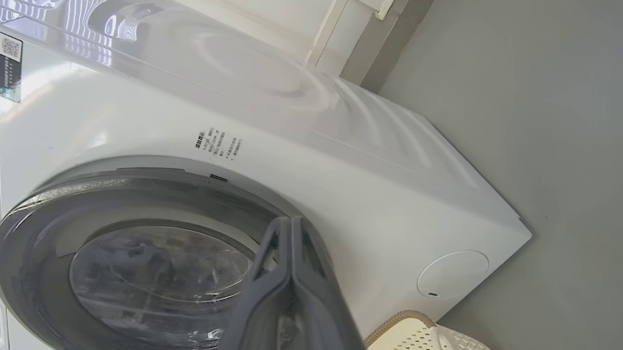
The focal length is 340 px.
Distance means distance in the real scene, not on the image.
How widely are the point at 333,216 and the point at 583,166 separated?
0.327m

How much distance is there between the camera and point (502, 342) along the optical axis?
0.474 meters

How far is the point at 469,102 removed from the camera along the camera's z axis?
652 mm

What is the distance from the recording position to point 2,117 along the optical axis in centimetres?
27.2

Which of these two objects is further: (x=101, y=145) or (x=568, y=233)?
(x=568, y=233)

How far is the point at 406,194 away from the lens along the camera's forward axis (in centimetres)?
39.7

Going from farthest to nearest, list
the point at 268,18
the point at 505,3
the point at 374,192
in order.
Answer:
the point at 268,18, the point at 505,3, the point at 374,192

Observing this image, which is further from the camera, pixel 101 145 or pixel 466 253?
pixel 466 253

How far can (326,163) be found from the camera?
357 millimetres

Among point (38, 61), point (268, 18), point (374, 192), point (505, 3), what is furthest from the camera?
point (268, 18)

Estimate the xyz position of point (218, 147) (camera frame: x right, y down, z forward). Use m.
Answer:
(-0.091, -0.027, 0.326)

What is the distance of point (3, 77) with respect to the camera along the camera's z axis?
0.838ft

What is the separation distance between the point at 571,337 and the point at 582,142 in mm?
239

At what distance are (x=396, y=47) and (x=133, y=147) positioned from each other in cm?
78.4

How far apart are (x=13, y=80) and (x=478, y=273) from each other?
0.570 meters

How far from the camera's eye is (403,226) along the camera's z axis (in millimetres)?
419

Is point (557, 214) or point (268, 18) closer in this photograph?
point (557, 214)

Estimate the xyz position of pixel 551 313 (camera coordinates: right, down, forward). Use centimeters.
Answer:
(29.3, 16.9, 43.5)

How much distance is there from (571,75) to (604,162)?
0.456ft

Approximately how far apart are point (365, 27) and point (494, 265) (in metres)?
0.698

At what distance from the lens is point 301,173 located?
359 mm

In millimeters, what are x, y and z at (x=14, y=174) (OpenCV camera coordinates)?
(-292, 0, 303)

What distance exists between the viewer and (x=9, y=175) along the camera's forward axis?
0.992ft
